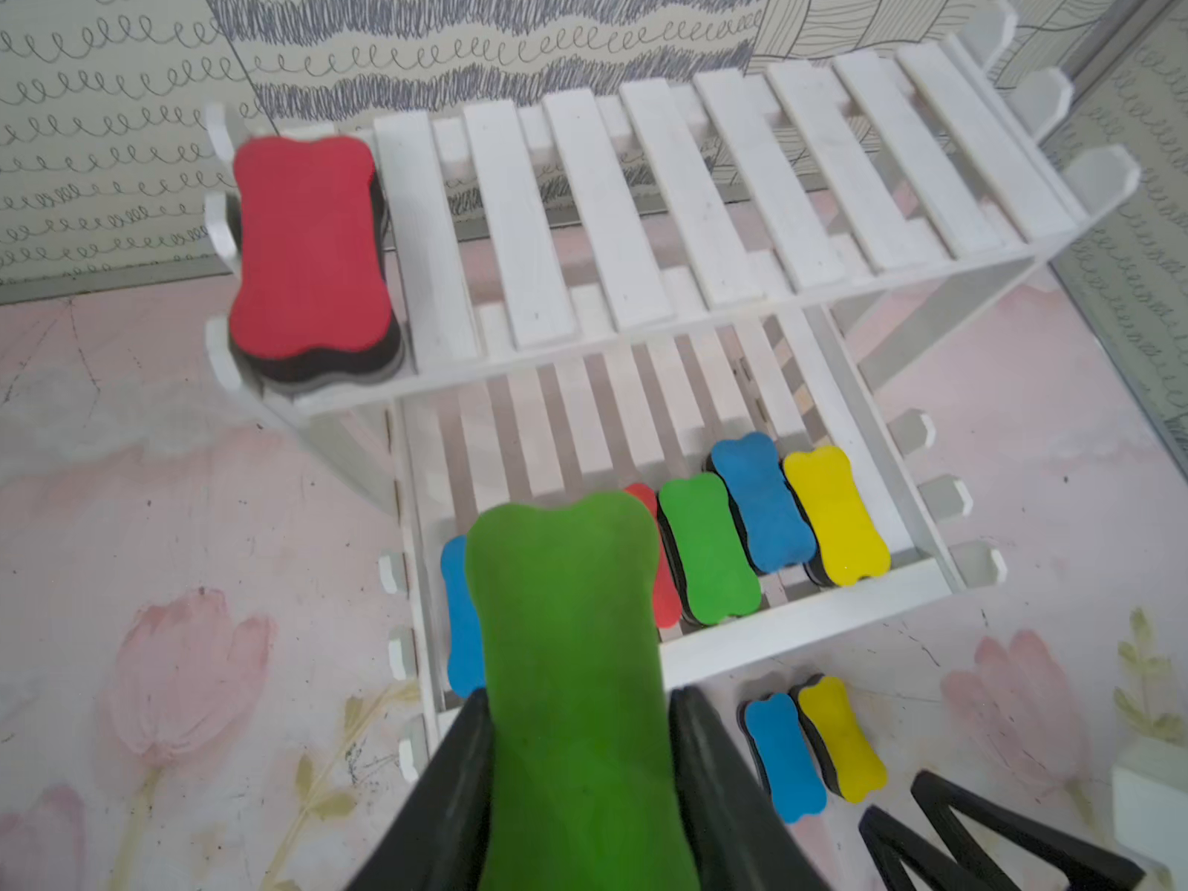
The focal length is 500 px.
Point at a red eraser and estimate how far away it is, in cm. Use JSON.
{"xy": [309, 317], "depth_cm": 12.6}
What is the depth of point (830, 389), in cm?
32.1
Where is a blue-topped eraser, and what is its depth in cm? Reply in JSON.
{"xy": [770, 725], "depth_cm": 35.2}
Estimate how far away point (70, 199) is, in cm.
42.5
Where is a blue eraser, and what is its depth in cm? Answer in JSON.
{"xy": [780, 540], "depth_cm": 26.4}
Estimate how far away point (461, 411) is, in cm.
30.3
